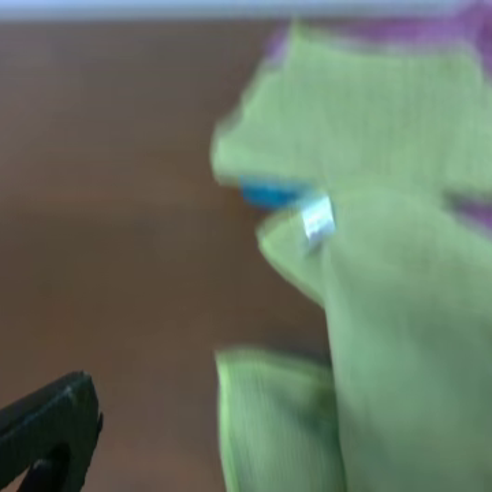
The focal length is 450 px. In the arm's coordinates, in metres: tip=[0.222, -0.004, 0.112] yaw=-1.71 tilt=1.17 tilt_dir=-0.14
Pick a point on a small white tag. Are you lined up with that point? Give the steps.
Small white tag: pixel (319, 224)
Where the gripper would land if it went straight down: below the picture
Error right in the picture ~ 0.006 m
Error up in the picture ~ 0.152 m
Picture right, in the arm's axes = (cos(yaw), sin(yaw)) = (cos(-1.71), sin(-1.71)) = (-0.139, -0.990)
Picture up, in the arm's axes = (-sin(yaw), cos(yaw)) = (0.990, -0.139)
Move = error right * picture right + error up * picture up = 0.006 * (-0.139, -0.990) + 0.152 * (0.990, -0.139) = (0.150, -0.027) m
Target = tip + move = (0.222, -0.004) + (0.150, -0.027) = (0.372, -0.031) m
Distance to move = sqrt(0.150**2 + (-0.027)**2) = 0.152 m
Lined up (within 0.02 m)? 0.152 >= 0.02, so no
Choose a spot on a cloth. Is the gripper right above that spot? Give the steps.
Cloth: pixel (395, 118)
Where the gripper would land if it went straight down: below the picture
Error right in the picture ~ 0.058 m
Error up in the picture ~ 0.225 m
Picture right, in the arm's axes = (cos(yaw), sin(yaw)) = (cos(-1.71), sin(-1.71)) = (-0.139, -0.990)
Picture up, in the arm's axes = (-sin(yaw), cos(yaw)) = (0.990, -0.139)
Move = error right * picture right + error up * picture up = 0.058 * (-0.139, -0.990) + 0.225 * (0.990, -0.139) = (0.215, -0.089) m
Target = tip + move = (0.222, -0.004) + (0.215, -0.089) = (0.437, -0.093) m
Distance to move = sqrt(0.215**2 + (-0.089)**2) = 0.233 m
Lined up (within 0.02 m)? 0.233 >= 0.02, so no
